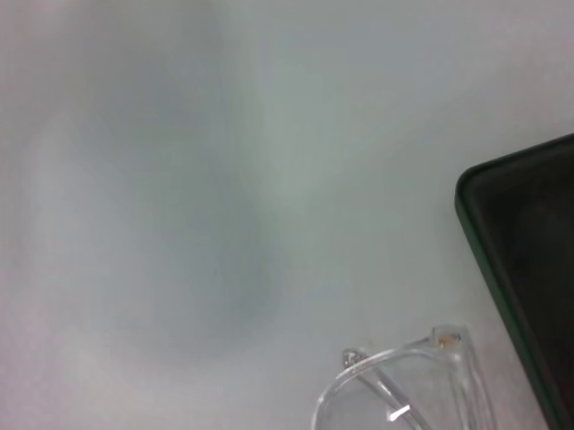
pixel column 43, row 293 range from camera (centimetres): 25
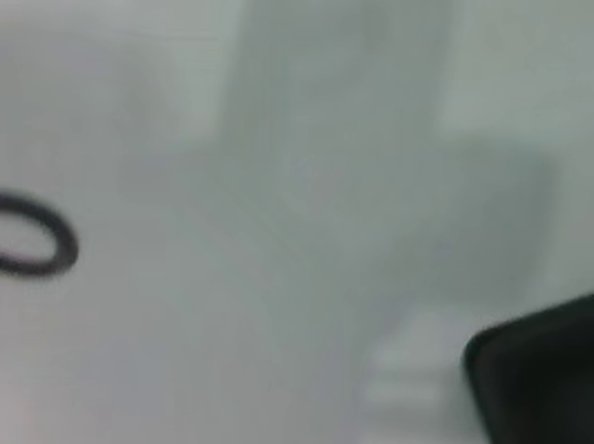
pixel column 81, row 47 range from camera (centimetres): 41
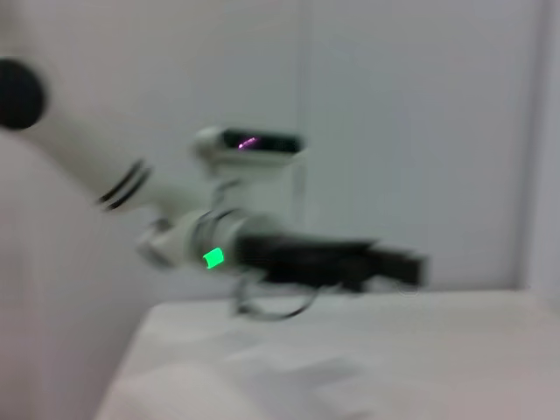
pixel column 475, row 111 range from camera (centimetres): 79
